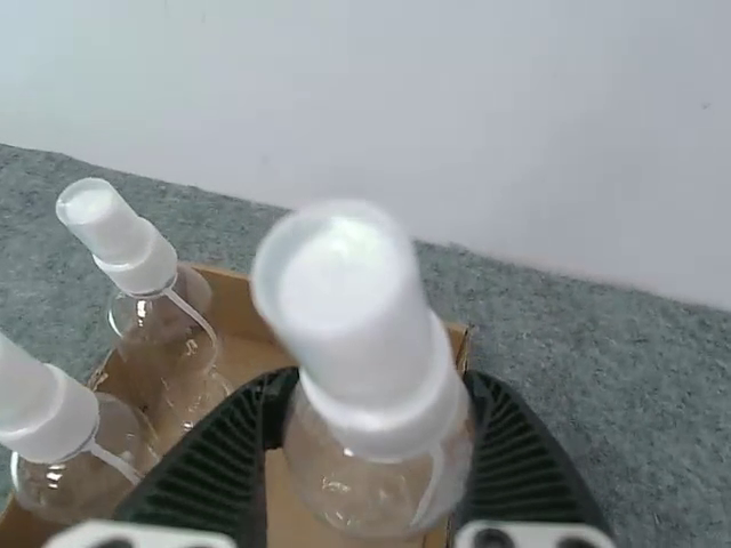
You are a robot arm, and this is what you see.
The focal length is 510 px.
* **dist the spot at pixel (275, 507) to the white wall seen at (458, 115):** 0.22 m.
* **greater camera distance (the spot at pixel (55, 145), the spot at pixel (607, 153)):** The spot at pixel (55, 145).
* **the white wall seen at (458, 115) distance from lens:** 0.29 m.
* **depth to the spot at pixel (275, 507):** 0.24 m.
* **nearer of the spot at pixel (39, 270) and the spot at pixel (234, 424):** The spot at pixel (234, 424).
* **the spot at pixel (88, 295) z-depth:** 0.31 m.
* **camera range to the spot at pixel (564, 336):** 0.31 m.
